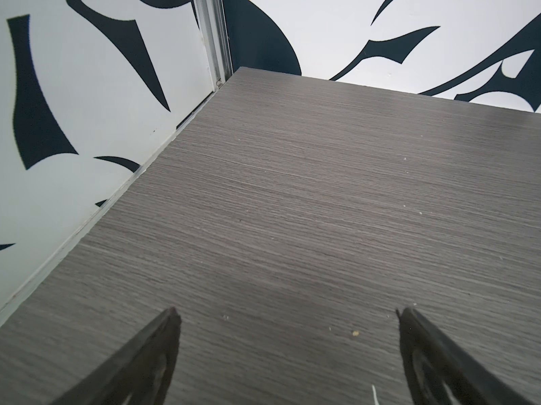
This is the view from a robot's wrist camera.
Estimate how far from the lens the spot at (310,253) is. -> About 0.189 m.
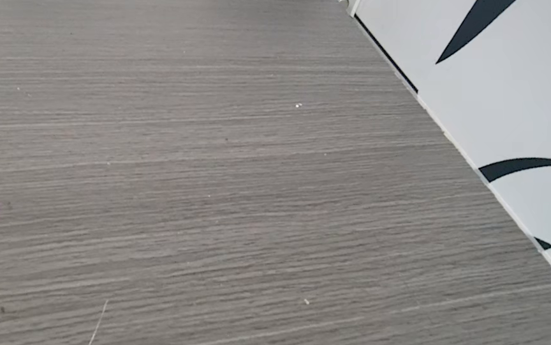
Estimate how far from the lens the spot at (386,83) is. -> About 0.349 m.
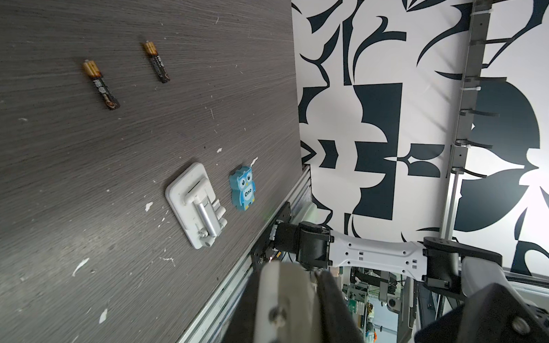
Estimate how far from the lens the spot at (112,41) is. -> About 0.230 m.
